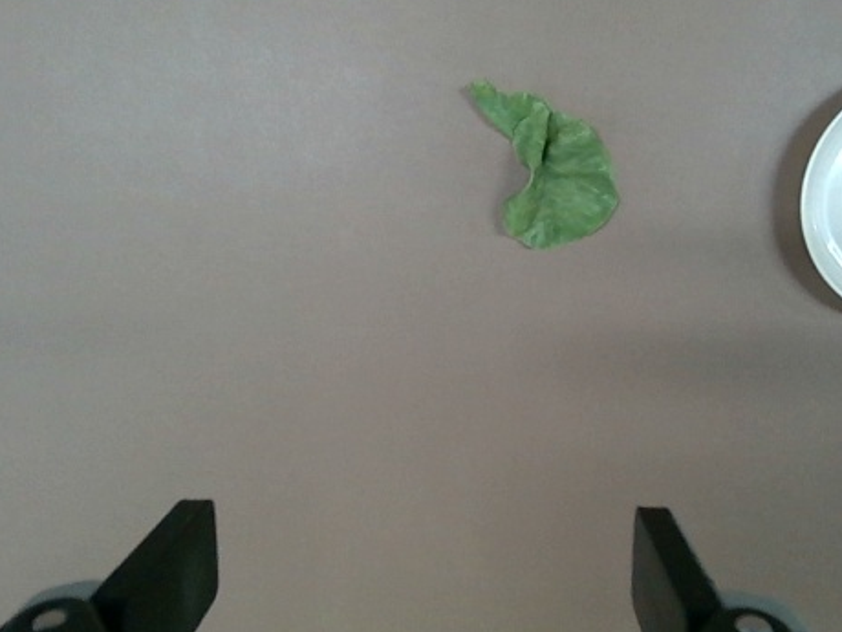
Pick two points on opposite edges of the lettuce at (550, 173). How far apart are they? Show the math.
Actual size ≈ 12.2 cm
Endpoints: (530, 94), (568, 243)
Size in pixels = sqrt((568 - 530)^2 + (243 - 94)^2) = 154 px
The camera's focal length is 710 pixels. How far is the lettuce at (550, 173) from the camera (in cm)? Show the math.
Distance = focal length * actual size / size in pixels = 710 * 12.2 / 154 = 56.2 cm
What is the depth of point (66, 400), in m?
0.608
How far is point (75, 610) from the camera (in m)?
0.110
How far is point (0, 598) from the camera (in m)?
0.639
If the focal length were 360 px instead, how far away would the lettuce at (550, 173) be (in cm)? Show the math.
Distance = focal length * actual size / size in pixels = 360 * 12.2 / 154 = 28.5 cm
